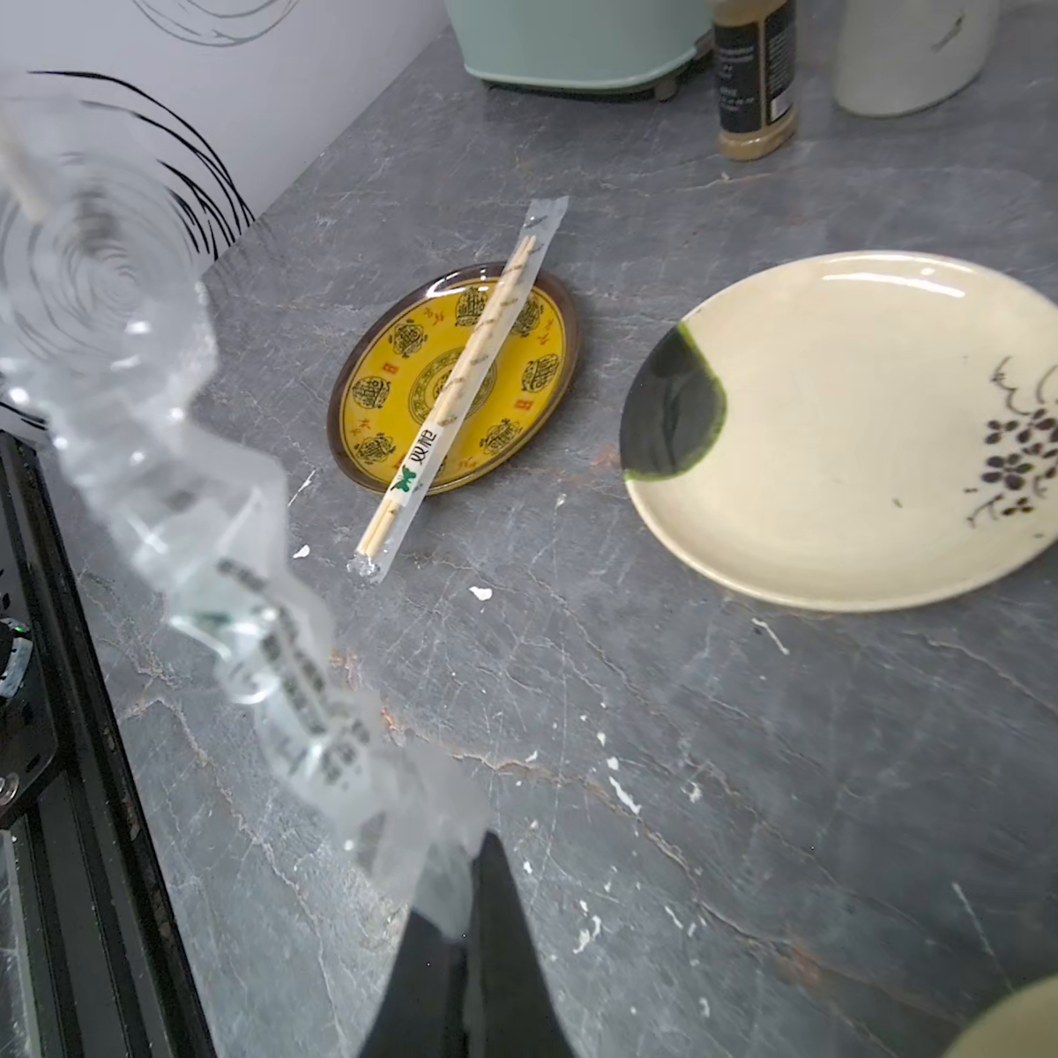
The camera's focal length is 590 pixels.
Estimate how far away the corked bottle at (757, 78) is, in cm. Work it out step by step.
Actual size ≈ 3.6 cm
Endpoints: (717, 80), (792, 78)
Size in the image = √((792 − 717)² + (80 − 78)²) = 75 px
Distance = focal length × actual size / size in the image = 590 × 3.6 / 75 = 28.3 cm
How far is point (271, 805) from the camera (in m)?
0.263
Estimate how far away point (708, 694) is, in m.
0.210
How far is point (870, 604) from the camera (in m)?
0.185
